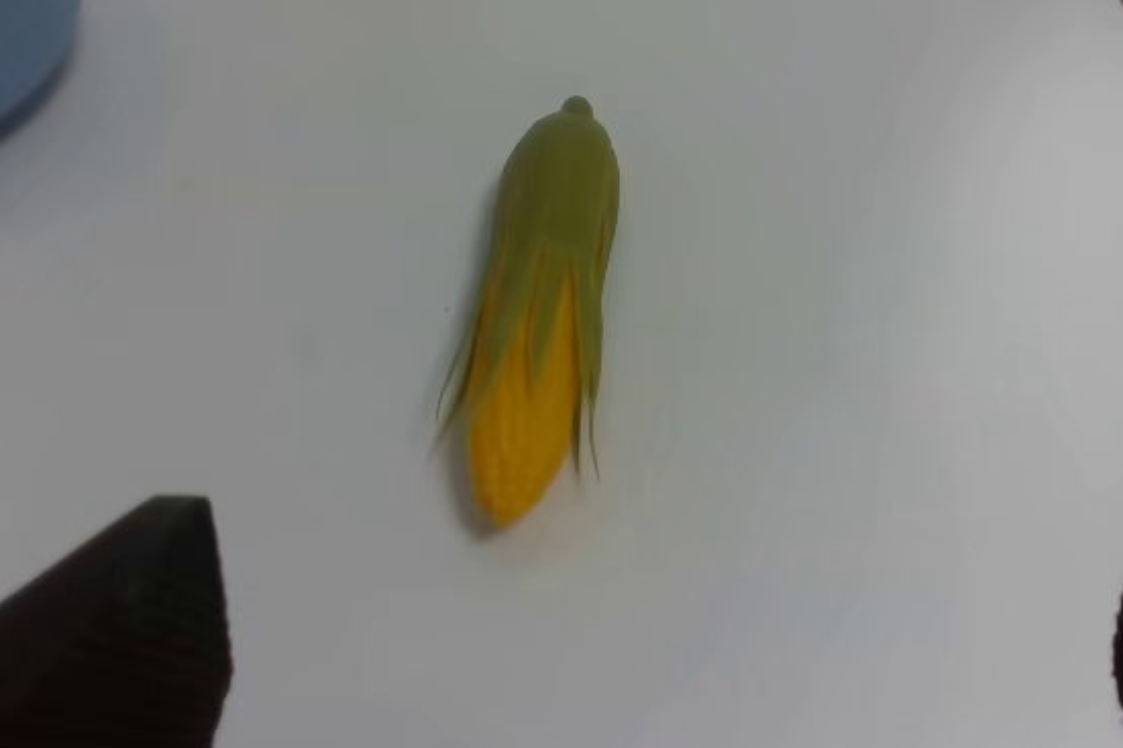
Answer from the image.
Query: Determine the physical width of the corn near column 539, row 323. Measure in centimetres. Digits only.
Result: 4.8
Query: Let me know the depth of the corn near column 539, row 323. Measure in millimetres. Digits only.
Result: 444
